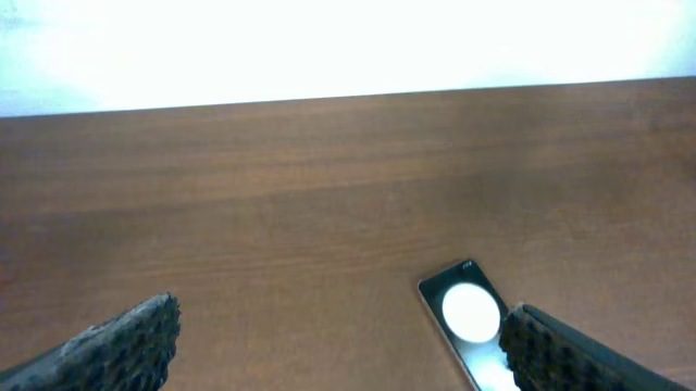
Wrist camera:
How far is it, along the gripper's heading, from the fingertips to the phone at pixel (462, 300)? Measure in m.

0.193 metres in the pointing direction.

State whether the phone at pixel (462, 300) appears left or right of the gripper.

I'm going with right.

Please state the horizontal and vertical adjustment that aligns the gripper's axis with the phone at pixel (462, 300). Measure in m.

Go 0.111 metres to the right and 0.170 metres down.

